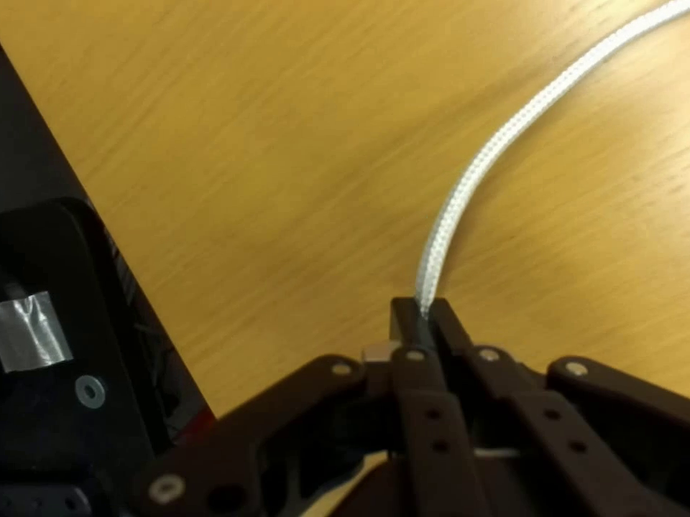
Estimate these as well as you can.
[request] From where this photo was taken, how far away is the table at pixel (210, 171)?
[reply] about 22.9 cm
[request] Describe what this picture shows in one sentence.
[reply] A dark robotic gripper holds the end of a white braided cord over a light wooden surface, with black equipment off to the left.
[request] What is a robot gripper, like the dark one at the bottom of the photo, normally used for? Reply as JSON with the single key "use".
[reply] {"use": "grasping and holding objects"}
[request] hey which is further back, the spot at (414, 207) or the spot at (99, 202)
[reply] the spot at (99, 202)
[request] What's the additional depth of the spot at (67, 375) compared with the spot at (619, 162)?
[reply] about 10.0 cm
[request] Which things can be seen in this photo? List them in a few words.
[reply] gripper, white cord, wooden surface, black equipment, silver tape
